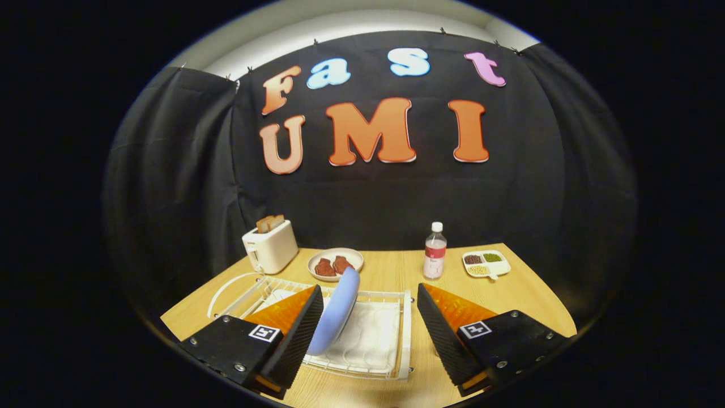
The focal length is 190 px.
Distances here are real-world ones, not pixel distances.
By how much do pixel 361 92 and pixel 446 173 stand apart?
1.693 feet

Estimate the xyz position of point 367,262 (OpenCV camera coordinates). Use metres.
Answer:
(-0.002, 0.200, 0.622)

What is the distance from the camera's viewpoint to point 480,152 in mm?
602

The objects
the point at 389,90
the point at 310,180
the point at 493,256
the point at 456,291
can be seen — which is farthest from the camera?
the point at 310,180

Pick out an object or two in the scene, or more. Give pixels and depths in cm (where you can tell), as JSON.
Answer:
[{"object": "bottle", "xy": [435, 253], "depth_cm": 44.7}, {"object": "white dish rack", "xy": [396, 339], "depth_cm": 27.8}, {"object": "blue plate", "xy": [335, 311]}, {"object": "toaster", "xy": [269, 247], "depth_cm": 51.9}, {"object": "little tray", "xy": [486, 264], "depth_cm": 47.5}, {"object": "table", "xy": [527, 294]}]

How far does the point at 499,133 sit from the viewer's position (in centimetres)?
55.2

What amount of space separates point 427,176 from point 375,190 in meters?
0.217

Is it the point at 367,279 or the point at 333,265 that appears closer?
the point at 367,279

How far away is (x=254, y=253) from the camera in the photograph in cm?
49.6

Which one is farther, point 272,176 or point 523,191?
point 272,176

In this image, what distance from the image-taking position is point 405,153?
0.666 meters

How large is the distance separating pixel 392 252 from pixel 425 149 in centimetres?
46.2

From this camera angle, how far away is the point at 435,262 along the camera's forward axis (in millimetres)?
451

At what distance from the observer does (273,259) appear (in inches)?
20.98

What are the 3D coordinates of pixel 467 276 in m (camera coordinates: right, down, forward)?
(0.296, 0.223, 0.465)

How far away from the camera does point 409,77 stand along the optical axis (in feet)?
1.818

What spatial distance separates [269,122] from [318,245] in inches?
29.50

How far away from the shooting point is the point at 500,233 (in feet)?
2.222
